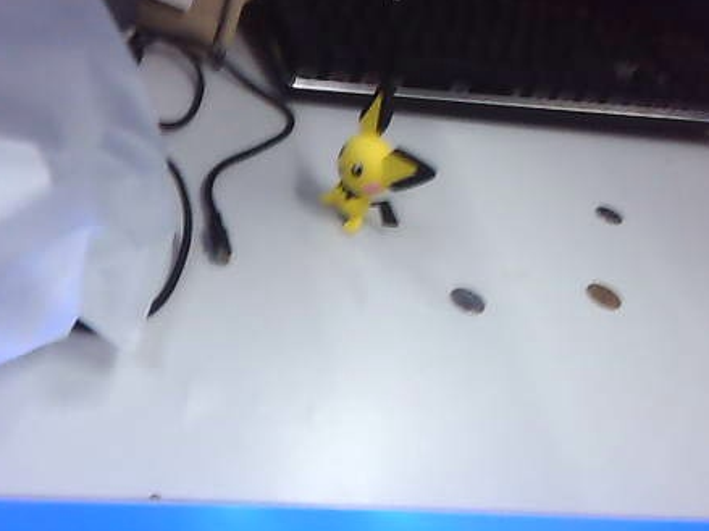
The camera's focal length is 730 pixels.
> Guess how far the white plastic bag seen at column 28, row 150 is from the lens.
12.7in
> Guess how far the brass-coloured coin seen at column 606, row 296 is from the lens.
16.9in
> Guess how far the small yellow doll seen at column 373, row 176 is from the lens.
14.8in
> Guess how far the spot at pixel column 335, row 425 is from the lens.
11.7in
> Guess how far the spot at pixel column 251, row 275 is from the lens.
13.7in
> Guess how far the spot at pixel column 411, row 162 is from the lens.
14.8in
